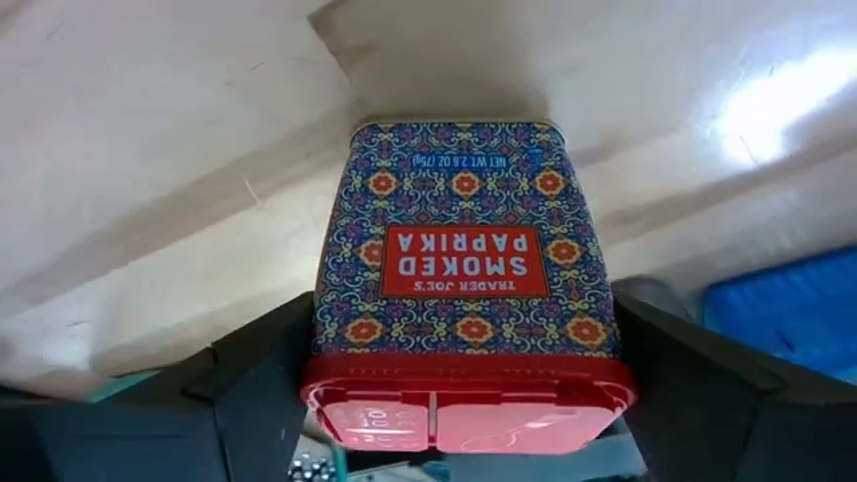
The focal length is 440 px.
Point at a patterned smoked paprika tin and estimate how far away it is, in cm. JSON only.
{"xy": [465, 363], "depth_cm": 8.3}
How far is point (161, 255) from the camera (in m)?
0.159
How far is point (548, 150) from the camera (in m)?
0.120
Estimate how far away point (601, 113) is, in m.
0.128
